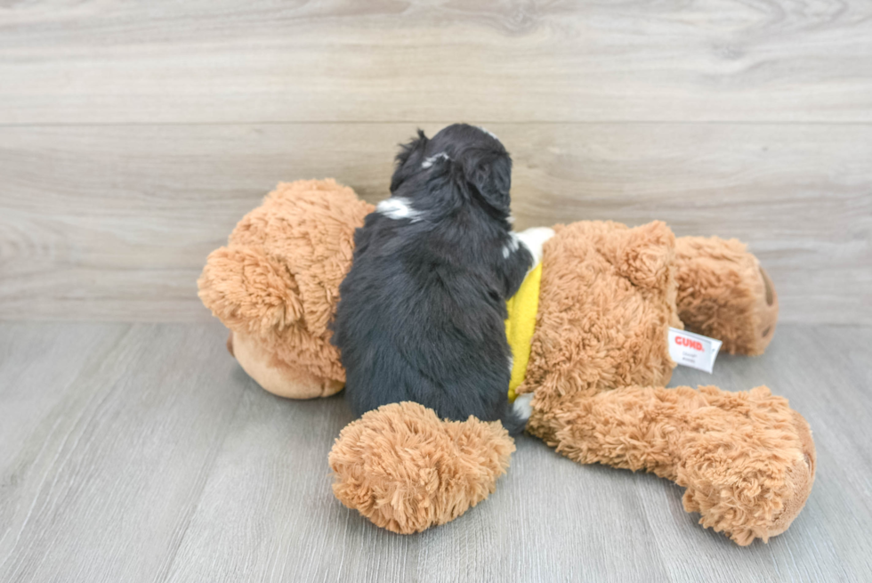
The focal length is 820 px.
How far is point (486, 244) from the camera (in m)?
0.56
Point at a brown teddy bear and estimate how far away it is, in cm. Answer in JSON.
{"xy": [554, 367], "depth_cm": 59.1}
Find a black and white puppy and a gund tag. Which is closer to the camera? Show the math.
Black and white puppy: pixel (434, 284), depth ≈ 54.8 cm
Gund tag: pixel (693, 350), depth ≈ 63.0 cm
Depths: 54.8 < 63.0
Closer to the camera: black and white puppy
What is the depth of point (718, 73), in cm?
66.0
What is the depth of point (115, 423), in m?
0.65
